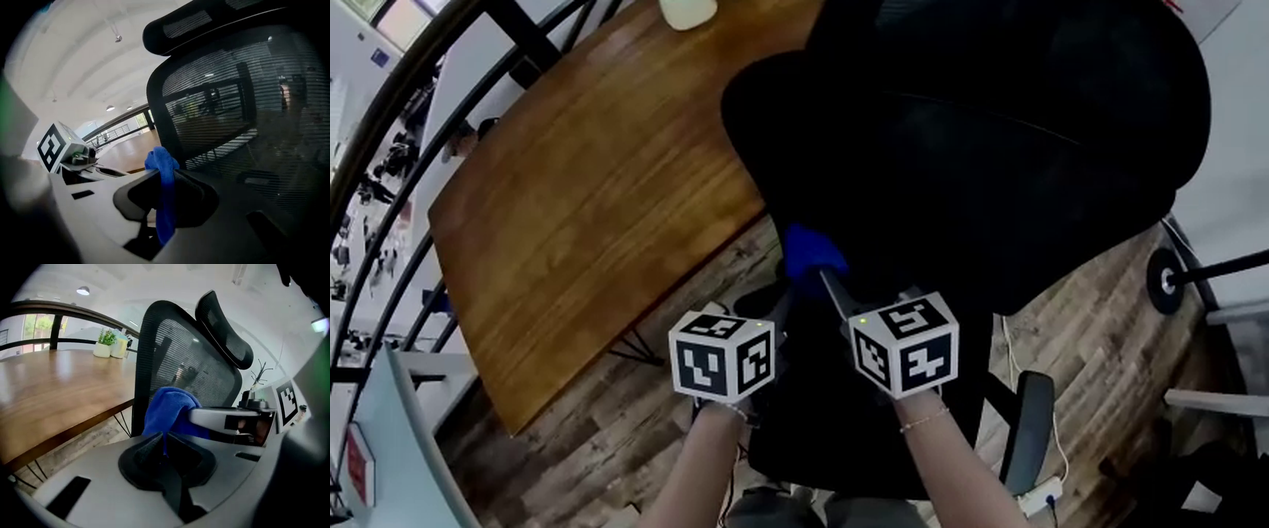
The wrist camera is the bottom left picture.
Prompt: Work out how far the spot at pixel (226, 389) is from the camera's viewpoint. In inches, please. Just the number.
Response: 12.4

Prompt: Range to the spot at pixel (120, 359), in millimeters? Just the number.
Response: 491

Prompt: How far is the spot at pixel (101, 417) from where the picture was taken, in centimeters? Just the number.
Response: 13.2

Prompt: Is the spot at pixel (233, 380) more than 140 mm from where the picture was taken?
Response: yep

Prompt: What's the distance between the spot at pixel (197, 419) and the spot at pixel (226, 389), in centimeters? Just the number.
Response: 33.1

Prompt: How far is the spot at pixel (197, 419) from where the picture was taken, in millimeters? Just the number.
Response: 103

